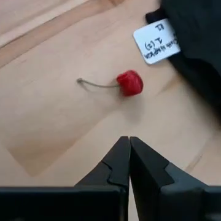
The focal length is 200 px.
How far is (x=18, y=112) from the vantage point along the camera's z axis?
0.473 feet

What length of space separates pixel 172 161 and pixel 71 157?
95mm

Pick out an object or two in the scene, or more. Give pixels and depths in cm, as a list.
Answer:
- red cherry (129, 83): 16.0 cm

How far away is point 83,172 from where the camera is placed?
0.511 ft

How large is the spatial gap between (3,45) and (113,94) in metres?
0.09

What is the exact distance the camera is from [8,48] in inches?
5.78

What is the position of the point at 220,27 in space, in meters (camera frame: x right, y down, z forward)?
(0.128, -0.096, 0.228)

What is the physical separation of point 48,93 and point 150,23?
121mm

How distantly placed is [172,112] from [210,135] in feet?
0.18

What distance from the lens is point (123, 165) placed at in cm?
7.1

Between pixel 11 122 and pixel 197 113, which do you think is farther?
pixel 197 113

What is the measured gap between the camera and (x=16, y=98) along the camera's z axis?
0.475 ft

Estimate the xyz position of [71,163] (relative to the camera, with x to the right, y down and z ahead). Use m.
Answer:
(-0.029, 0.040, 0.154)

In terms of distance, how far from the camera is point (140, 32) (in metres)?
0.19

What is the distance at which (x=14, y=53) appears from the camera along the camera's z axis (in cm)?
14.8

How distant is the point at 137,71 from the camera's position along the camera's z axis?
185mm

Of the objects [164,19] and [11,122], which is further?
[164,19]

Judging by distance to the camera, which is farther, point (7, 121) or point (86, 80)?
point (86, 80)
